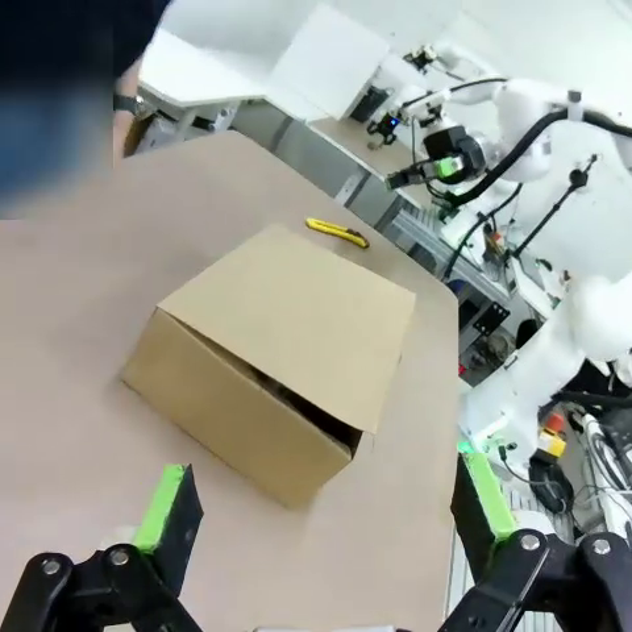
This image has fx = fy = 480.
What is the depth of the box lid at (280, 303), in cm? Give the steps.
Real size ≈ 18.3 cm
Endpoints: (212, 265), (395, 367)
Apparent size = √((395 − 212)² + (367 − 265)²) = 210 px
Distance from the camera = focal length × real size ÷ apparent size = 480 × 18.3 ÷ 210 = 41.8 cm
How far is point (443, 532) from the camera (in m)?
0.452
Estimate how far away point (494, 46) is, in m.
2.497
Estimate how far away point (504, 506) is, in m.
0.105
